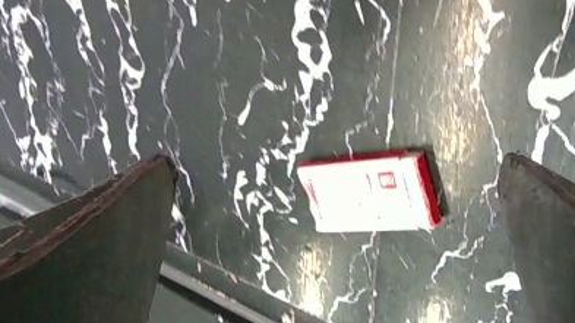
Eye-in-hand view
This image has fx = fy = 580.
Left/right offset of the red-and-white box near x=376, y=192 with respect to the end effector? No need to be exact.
2 centimetres right

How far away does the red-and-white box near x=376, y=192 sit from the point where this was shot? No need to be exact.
30 centimetres

